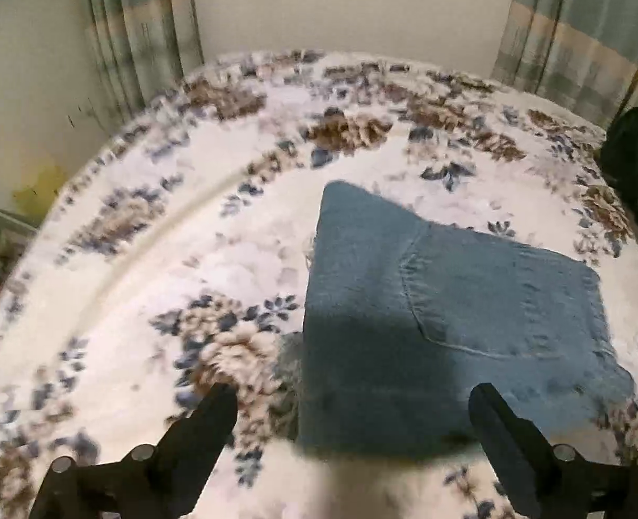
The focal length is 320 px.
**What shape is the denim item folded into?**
It is folded into a roughly rectangular shape.

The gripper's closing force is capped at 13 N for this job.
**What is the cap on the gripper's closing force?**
13 N

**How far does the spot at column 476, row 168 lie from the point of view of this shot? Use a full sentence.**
From where the picture was taken, the spot at column 476, row 168 is about 0.533 m away.

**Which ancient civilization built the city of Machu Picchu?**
The Inca civilization built Machu Picchu.

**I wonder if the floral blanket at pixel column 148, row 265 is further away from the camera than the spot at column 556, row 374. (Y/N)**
Y

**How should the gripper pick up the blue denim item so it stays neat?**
Grip it gently through all the folded layers.

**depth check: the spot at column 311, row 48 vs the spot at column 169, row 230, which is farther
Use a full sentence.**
When the spot at column 311, row 48 and the spot at column 169, row 230 are compared by camera distance, the farther is the spot at column 311, row 48.

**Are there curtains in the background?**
Yes, there are.

